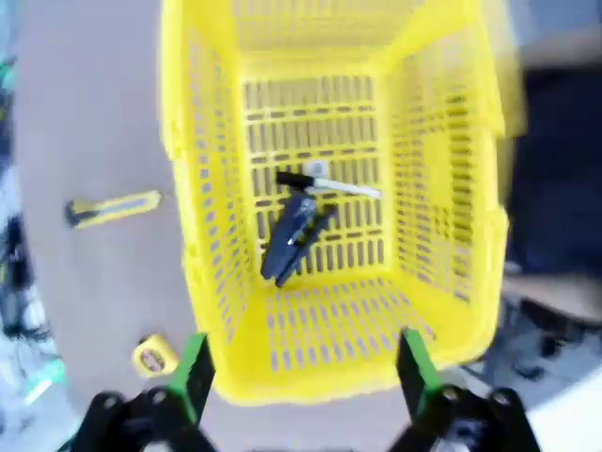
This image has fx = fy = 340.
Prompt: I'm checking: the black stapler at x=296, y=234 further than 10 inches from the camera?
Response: Yes

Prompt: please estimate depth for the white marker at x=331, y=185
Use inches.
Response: 16.3 inches

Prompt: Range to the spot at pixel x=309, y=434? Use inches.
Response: 19.8 inches

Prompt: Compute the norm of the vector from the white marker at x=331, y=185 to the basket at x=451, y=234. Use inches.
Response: 6.3 inches

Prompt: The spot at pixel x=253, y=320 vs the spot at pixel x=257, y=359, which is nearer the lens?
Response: The spot at pixel x=257, y=359

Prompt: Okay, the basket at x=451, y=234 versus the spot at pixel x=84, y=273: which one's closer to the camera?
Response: The basket at x=451, y=234

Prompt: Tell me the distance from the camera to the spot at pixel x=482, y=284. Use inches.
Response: 11.0 inches

